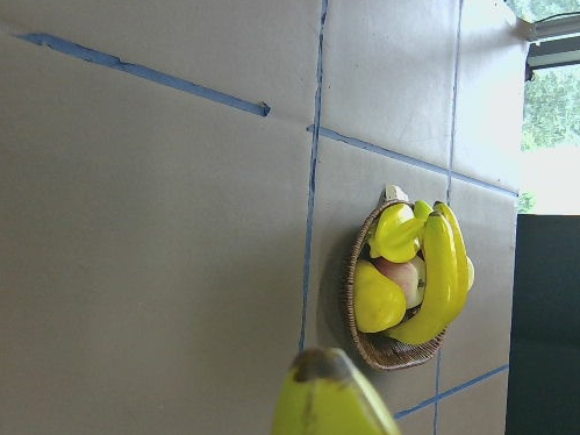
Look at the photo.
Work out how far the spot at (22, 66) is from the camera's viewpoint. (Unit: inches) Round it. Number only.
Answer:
15
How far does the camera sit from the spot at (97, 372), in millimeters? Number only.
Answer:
433
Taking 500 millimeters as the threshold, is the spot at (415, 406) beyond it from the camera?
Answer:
Yes.
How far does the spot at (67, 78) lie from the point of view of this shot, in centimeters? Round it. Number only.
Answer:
41
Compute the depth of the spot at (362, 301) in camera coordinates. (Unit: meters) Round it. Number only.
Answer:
0.64
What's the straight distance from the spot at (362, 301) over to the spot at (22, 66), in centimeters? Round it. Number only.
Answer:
43
